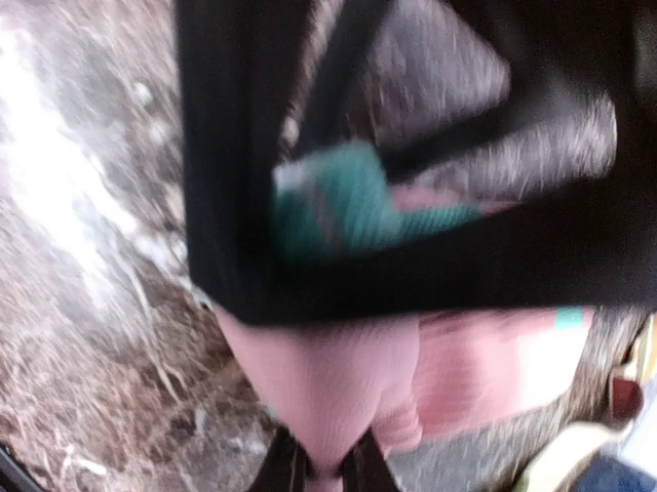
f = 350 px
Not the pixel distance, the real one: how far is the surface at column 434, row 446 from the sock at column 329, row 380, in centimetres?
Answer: 11.0
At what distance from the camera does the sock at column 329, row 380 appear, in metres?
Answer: 0.063
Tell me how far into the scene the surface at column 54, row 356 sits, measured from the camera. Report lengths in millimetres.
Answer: 74
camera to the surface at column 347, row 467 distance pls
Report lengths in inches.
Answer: 2.5
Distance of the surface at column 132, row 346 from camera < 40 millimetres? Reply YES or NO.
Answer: NO
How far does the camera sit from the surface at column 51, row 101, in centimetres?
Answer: 6.4
